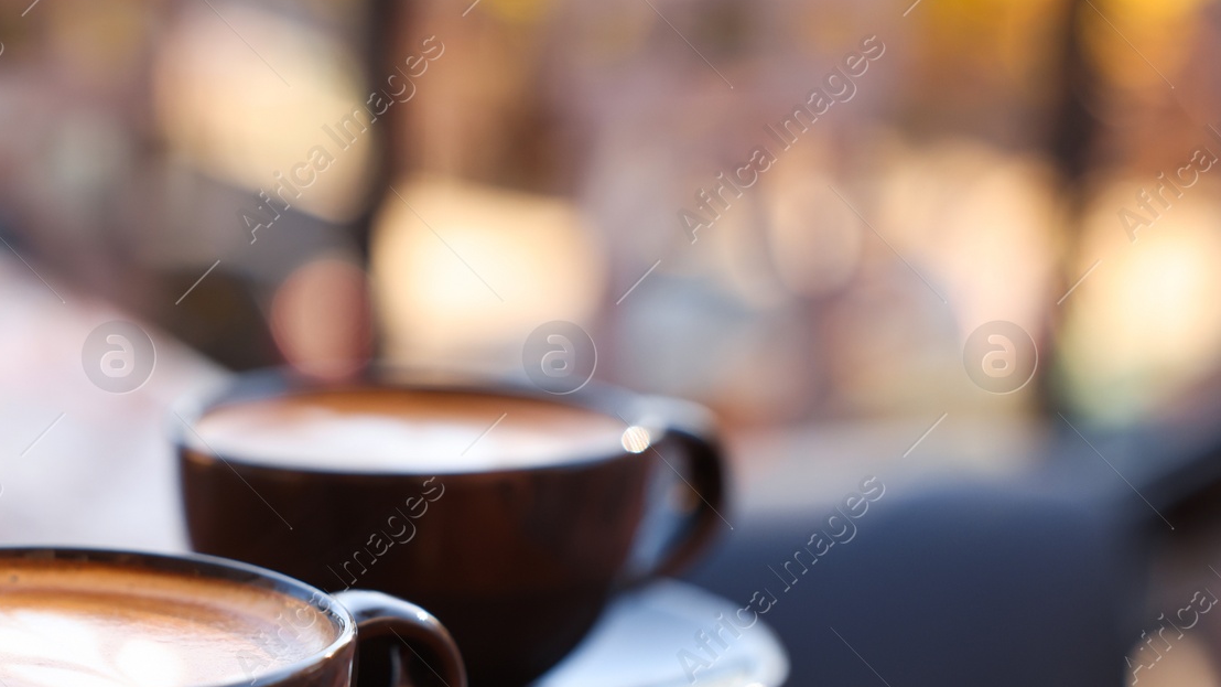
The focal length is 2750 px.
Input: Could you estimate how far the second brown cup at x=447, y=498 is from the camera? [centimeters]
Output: about 53.9 centimetres
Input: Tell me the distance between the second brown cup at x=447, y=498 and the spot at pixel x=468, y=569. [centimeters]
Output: about 1.6 centimetres
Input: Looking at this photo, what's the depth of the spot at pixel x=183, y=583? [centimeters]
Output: about 47.5 centimetres
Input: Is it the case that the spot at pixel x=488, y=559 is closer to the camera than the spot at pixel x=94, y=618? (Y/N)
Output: N
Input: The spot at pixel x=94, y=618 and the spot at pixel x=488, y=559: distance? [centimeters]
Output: about 10.6 centimetres
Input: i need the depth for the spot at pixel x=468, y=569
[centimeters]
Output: about 54.6 centimetres
